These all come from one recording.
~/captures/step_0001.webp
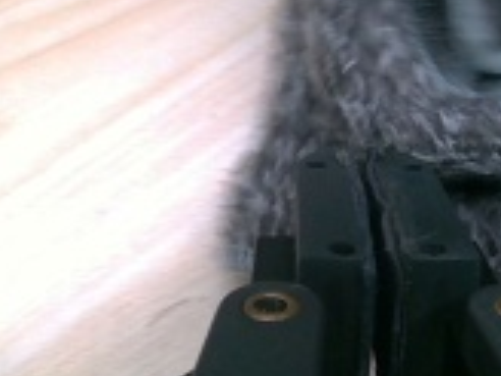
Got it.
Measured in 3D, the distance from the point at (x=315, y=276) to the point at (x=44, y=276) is 8 cm.
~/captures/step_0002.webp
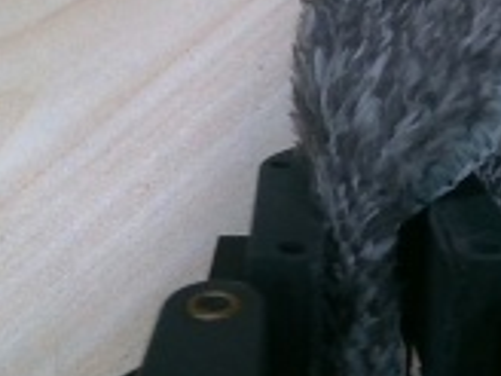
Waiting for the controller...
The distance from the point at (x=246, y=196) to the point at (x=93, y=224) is 3 cm.
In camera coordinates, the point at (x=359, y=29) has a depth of 9 cm.
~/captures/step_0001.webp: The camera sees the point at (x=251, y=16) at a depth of 16 cm.
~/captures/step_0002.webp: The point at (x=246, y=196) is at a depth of 13 cm.
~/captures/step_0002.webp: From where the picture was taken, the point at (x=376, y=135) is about 9 cm away.
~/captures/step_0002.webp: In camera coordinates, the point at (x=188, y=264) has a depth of 12 cm.
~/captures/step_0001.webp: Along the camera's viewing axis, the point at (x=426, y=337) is 8 cm out.
